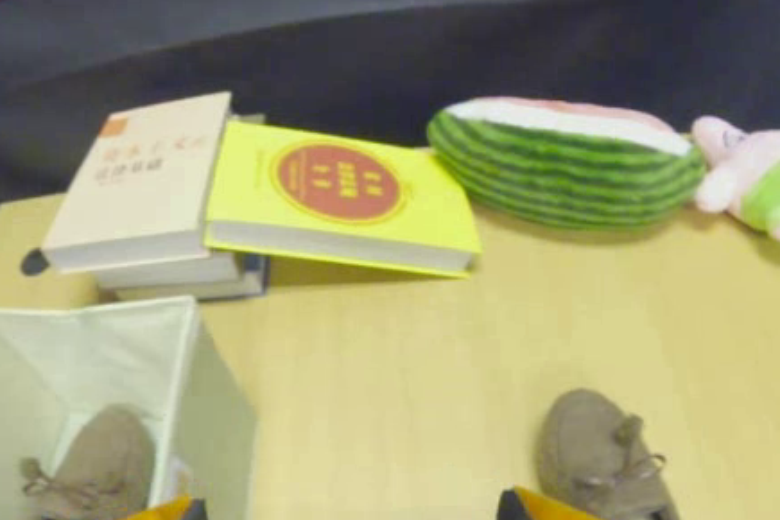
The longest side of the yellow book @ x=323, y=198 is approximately 0.259 m.
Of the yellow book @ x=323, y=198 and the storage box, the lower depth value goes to the storage box.
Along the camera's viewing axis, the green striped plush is 0.534 m out.
